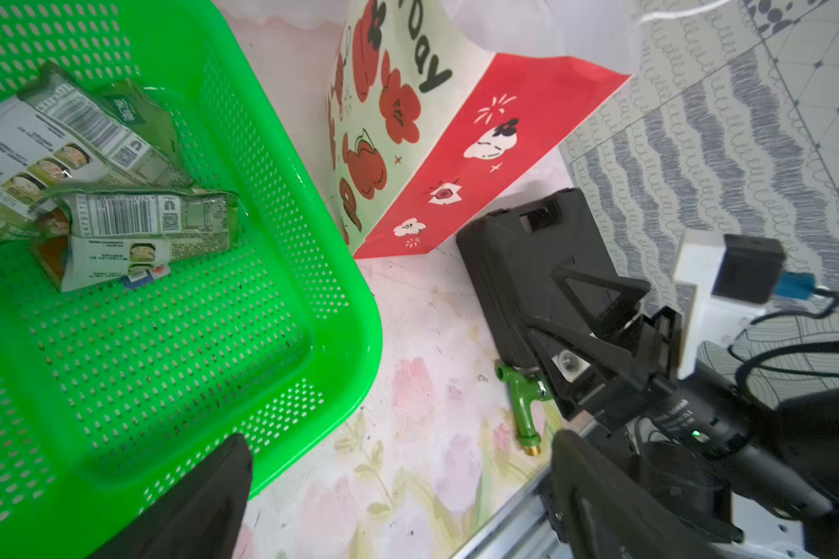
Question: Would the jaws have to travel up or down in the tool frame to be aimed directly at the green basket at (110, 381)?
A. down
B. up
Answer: A

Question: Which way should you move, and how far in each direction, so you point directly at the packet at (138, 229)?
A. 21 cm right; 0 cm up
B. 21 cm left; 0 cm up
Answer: B

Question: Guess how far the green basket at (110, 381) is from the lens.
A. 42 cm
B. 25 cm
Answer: B

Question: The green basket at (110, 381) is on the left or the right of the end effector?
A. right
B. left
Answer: B

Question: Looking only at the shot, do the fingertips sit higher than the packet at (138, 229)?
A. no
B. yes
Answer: A

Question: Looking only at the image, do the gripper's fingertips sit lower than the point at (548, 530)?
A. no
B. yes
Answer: A

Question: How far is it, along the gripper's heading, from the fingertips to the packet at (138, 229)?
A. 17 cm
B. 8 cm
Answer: A

